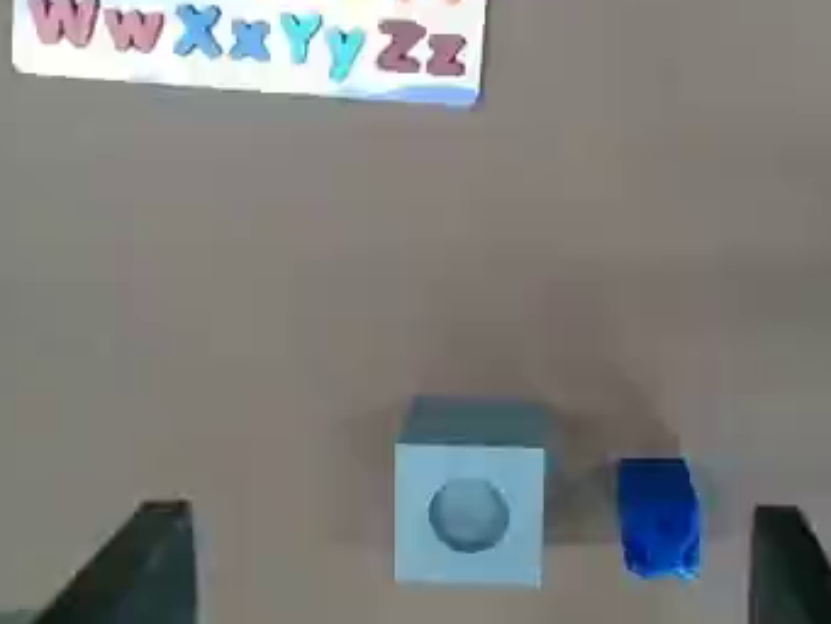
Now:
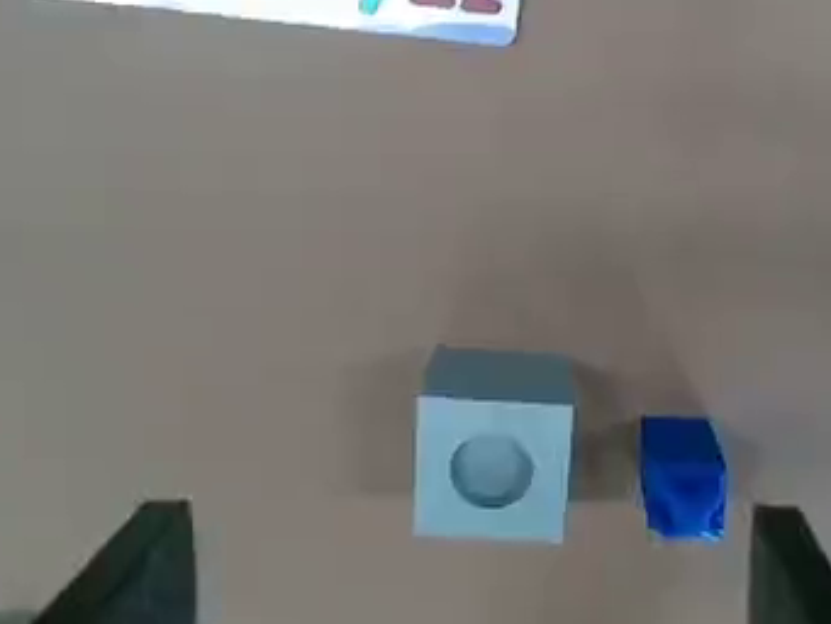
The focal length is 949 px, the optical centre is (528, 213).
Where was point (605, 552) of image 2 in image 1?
[588, 594]
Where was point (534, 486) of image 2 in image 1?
[511, 529]
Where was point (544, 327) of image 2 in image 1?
[518, 374]
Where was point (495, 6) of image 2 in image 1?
[459, 68]
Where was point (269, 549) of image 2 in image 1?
[259, 602]
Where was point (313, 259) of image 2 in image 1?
[293, 316]
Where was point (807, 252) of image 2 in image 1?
[769, 292]
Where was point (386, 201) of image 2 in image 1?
[361, 257]
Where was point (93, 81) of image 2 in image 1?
[81, 153]
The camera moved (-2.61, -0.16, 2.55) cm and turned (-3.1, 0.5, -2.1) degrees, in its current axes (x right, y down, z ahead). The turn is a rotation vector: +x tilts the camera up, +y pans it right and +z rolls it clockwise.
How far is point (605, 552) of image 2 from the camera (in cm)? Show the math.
Match in image 1: (588, 594)
Lens distortion: small
Without the rotation = (588, 594) rotated by (3.1, -0.5, 2.1) degrees = (566, 537)
Parallax in x = 566 - 605 = -39 px
Pixels from centre = 566 - 528 = 38 px
Depth = (focal length * move right - pixels from centre * move ahead) / parallax = (949 * (-2.61) - 38 * 2.55) / (-39) = (-2476.89 - 96.9) / (-39) = -2573.79 / (-39) = 66.0 cm
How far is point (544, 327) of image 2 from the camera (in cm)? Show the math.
Match in image 1: (518, 374)
Lens distortion: small
Without the rotation = (518, 374) rotated by (3.1, -0.5, 2.1) degrees = (505, 321)
Parallax in x = 505 - 544 = -39 px
Pixels from centre = 505 - 528 = -23 px
Depth = (focal length * move right - pixels from centre * move ahead) / parallax = (949 * (-2.61) - (-23) * 2.55) / (-39) = (-2476.89 - (-58.65)) / (-39) = -2418.24 / (-39) = 62.0 cm
